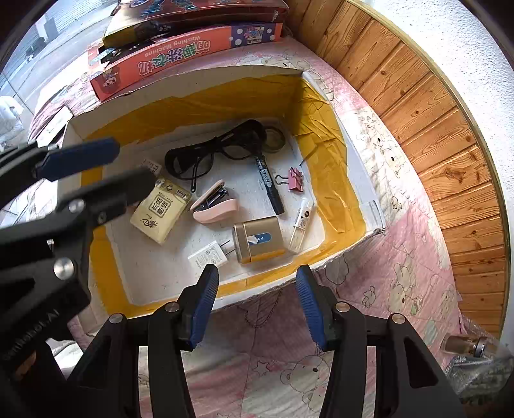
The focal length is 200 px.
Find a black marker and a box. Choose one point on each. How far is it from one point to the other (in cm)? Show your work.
Black marker: pixel (273, 196), depth: about 27.1 cm
Box: pixel (116, 77), depth: about 23.3 cm
Gap across the image: about 37.6 cm
Depth gap = 27.1 - 23.3 = 3.8 cm
Distance = sqrt(gap across the image^2 + depth gap^2) = sqrt(37.6^2 + 3.8^2) = 37.8 cm
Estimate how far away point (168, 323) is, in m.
0.062
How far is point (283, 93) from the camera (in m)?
0.239
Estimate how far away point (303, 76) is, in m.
0.205
